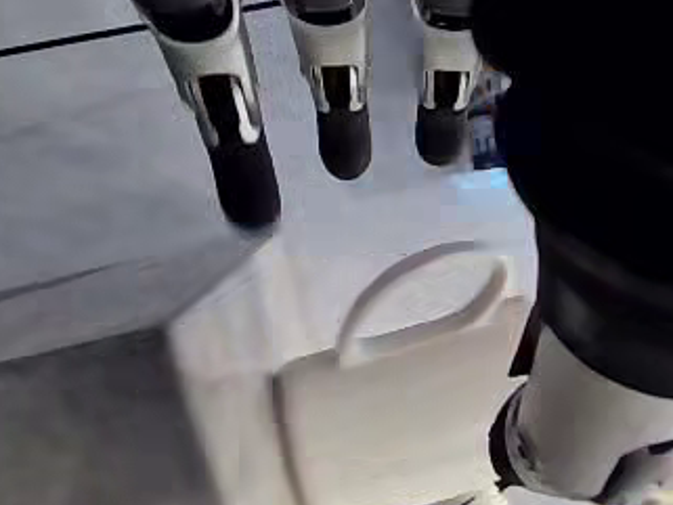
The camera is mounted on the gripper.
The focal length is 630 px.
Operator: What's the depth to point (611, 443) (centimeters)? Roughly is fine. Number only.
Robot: 14
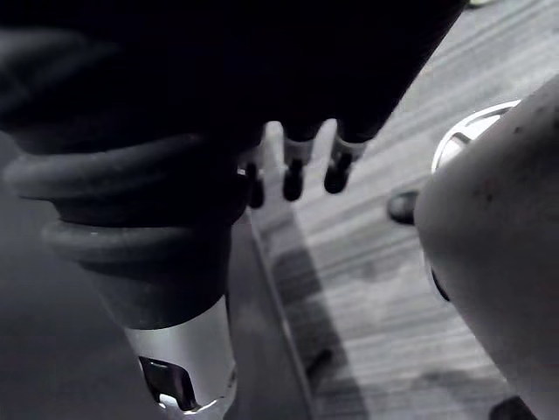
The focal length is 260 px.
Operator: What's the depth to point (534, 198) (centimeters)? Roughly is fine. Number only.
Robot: 11
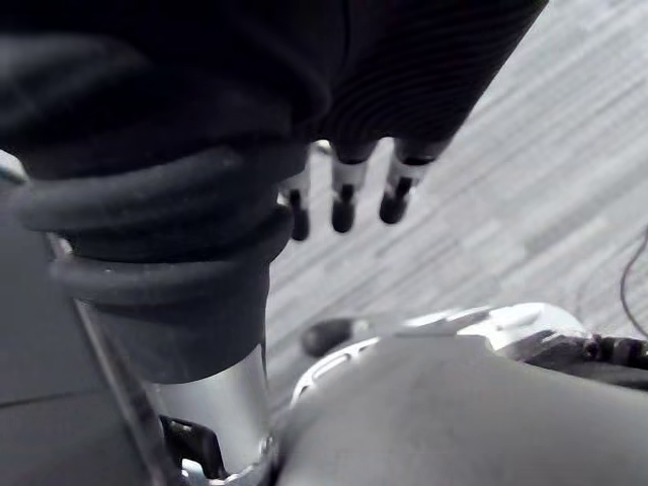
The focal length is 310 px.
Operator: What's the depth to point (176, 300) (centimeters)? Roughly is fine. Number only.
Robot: 6
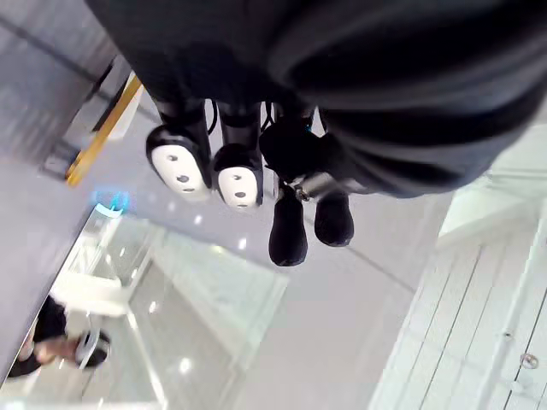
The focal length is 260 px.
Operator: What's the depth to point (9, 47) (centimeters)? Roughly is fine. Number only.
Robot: 38
